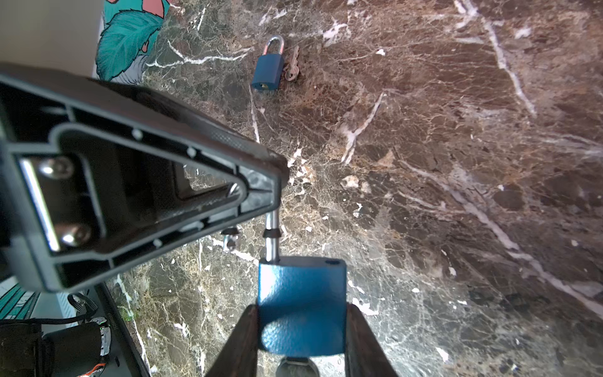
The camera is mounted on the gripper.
[request] Give the true size of the small blue padlock seen at 271,62 along its longest axis. Report lengths in centimeters.
[reply] 7.3
[request] Checking: how far is the blue metal padlock seen at 302,283 from the small blue padlock seen at 271,62? Report lengths in centimeters.
[reply] 25.1
[request] which of the blue metal padlock seen at 302,283 and the small blue padlock seen at 271,62 does the camera see from farther away
[reply] small blue padlock
